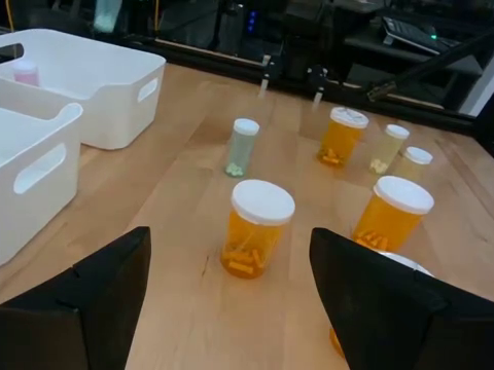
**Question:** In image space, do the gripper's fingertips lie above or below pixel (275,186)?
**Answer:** below

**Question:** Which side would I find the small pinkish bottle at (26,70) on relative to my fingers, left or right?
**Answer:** left

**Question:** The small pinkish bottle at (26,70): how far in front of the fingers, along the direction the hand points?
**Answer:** 30.0 centimeters

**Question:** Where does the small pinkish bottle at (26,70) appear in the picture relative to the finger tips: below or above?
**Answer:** above

